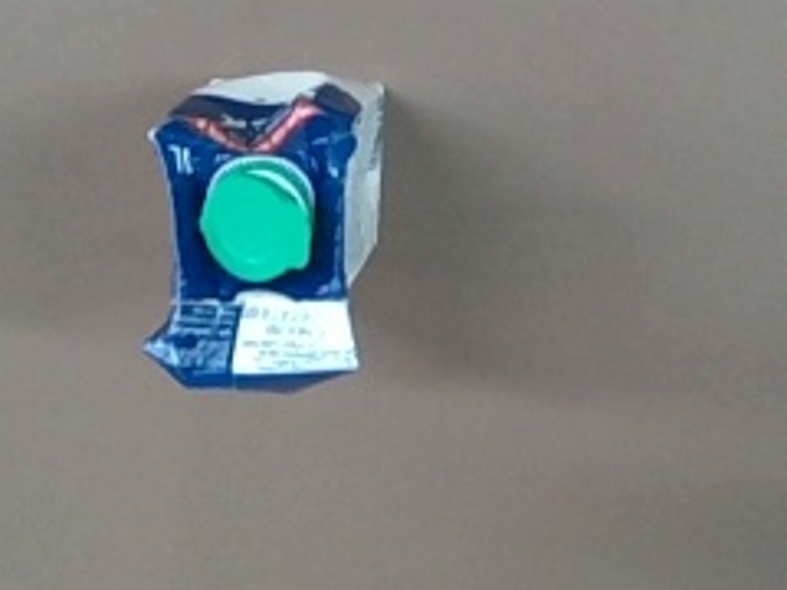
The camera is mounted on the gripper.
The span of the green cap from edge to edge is 31 millimetres.
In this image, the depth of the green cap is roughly 344 millimetres.
